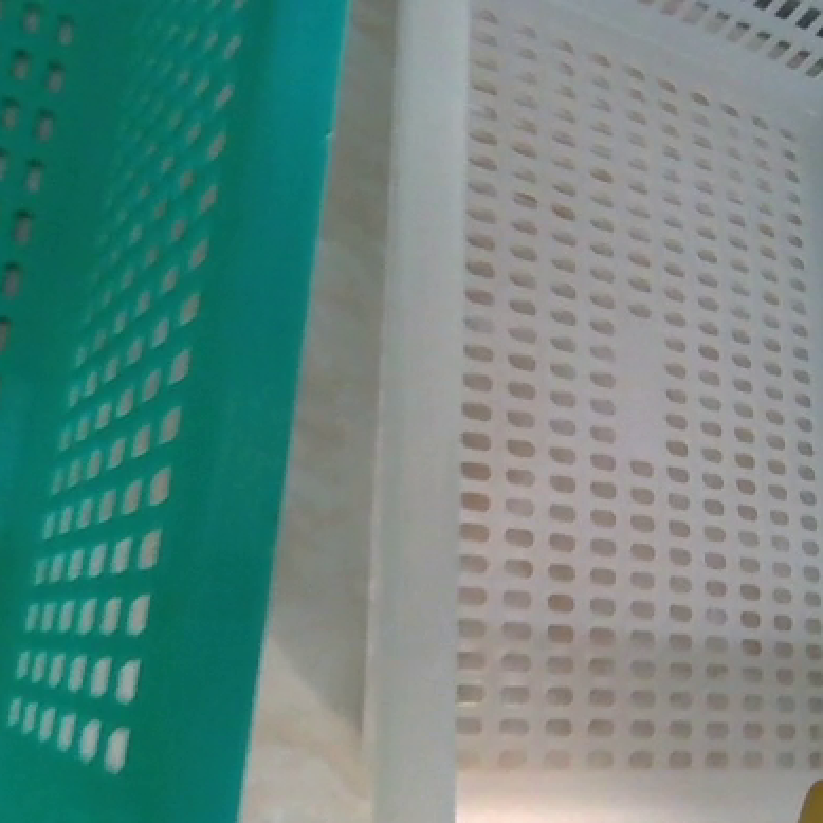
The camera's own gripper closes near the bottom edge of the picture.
Going by the hand-eye camera, the hand must shift toward the teal basket at pixel (13, 227) up.
The off-center distance of the white basket at pixel (722, 460) from the gripper centerline is 0.121 m right.
In the left-right direction, the teal basket at pixel (13, 227) is displaced from the claw by 0.095 m left.
In the gripper's forward direction, the gap from the tips to the teal basket at pixel (13, 227) measures 0.155 m.
